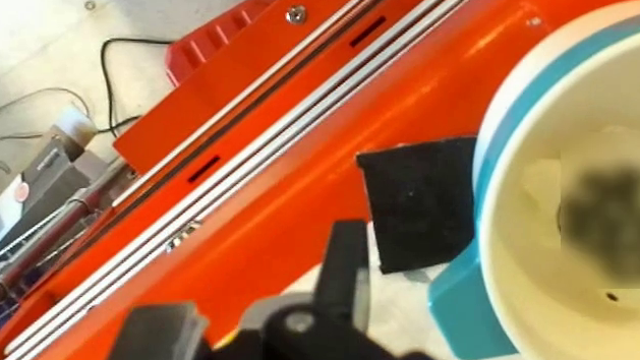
the spot at pixel (x=194, y=166) or the spot at pixel (x=516, y=186) in front: spot at pixel (x=516, y=186)
range to the spot at pixel (x=52, y=241) (inches): 37
depth to the spot at pixel (x=399, y=276) (inches): 11
farther object (the spot at pixel (x=172, y=271) | the spot at pixel (x=53, y=258)): spot at pixel (x=53, y=258)
lens-to-spot at pixel (x=76, y=333) distance (inches): 14
